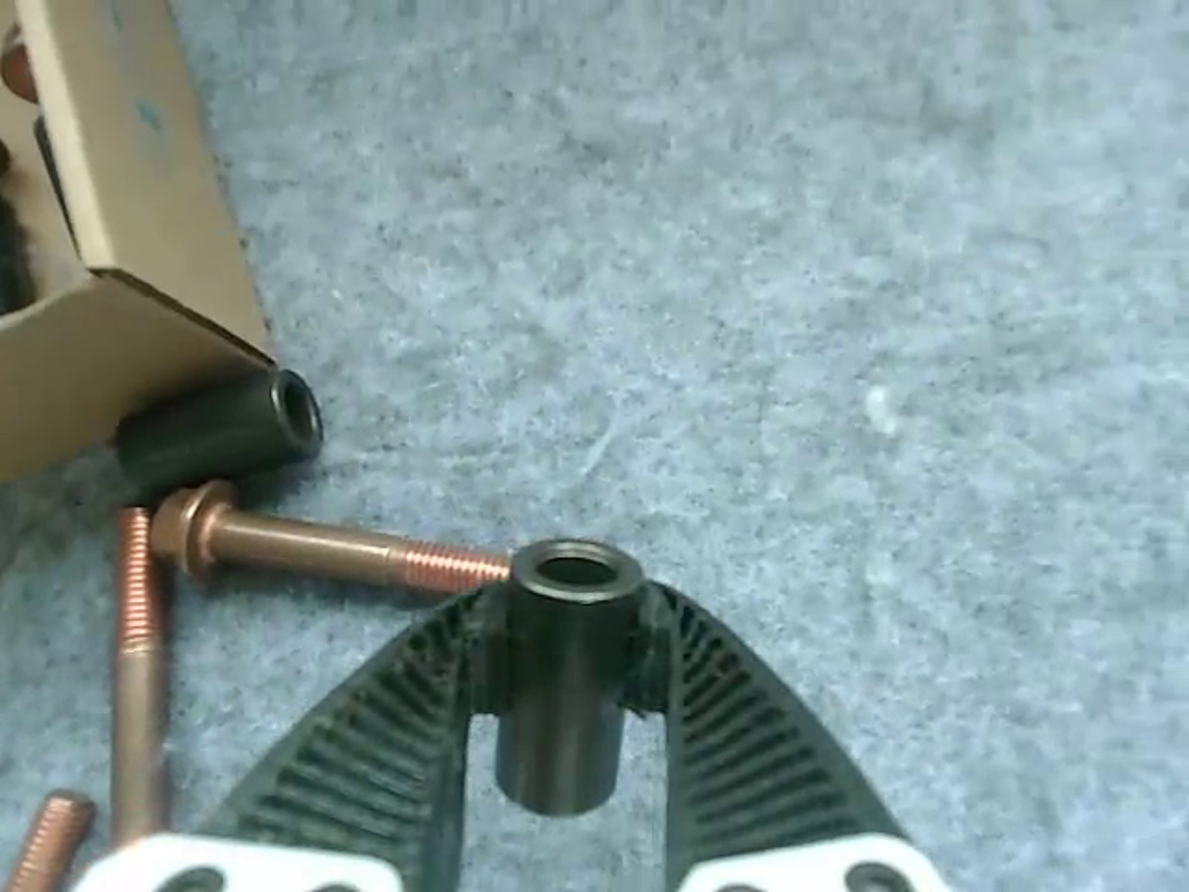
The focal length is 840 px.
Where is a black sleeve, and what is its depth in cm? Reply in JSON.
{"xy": [561, 697], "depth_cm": 10.6}
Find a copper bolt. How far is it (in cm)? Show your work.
Location: (337, 543)
Edge pixels: (152, 523), (500, 553)
Size in pixels = √((500 - 152)² + (553 - 523)²) = 349 px
Real size ≈ 6.5 cm
Distance = focal length · real size / size in pixels = 840 · 6.5 / 349 = 15.6 cm
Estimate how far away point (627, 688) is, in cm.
11.1
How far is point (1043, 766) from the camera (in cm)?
14.3
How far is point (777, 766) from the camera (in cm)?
8.6
